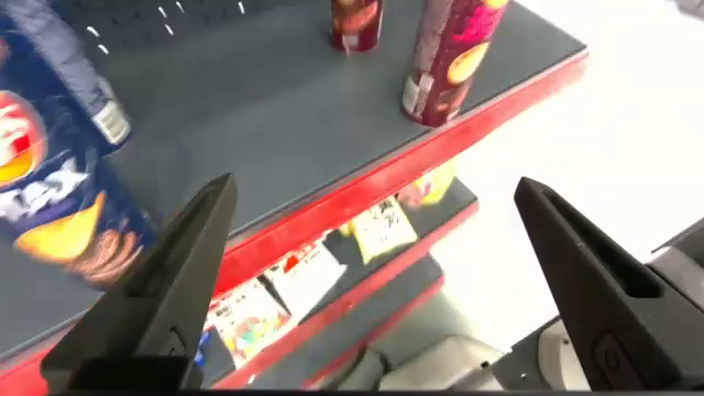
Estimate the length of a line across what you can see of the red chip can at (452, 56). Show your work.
Real size ≈ 6.3 cm
Opposite edges: (415, 41), (477, 67)
Size in the image = √((477 - 415)² + (67 - 41)²) = 67 px
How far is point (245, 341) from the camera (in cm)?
63.4
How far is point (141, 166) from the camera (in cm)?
34.2
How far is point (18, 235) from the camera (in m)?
0.19
